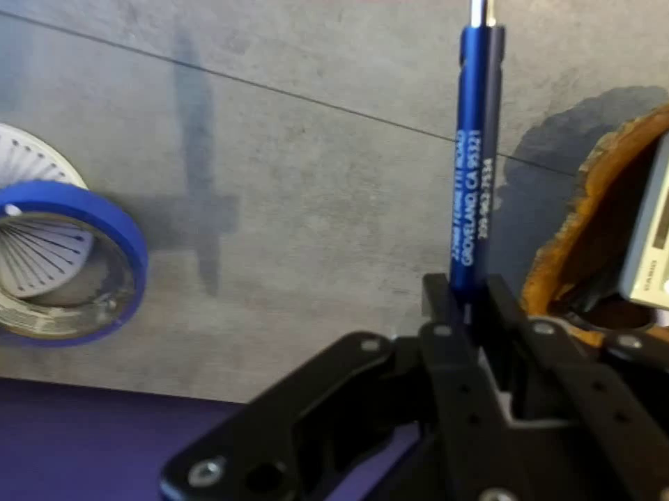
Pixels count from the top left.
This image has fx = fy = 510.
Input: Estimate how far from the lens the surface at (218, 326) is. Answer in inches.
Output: 13.9
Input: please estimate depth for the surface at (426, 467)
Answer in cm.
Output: 8.5
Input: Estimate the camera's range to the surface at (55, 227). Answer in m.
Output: 0.300
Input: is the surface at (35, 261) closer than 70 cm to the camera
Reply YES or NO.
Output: YES
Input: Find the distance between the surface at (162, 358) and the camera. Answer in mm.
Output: 360
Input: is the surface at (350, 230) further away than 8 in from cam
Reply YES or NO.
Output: YES
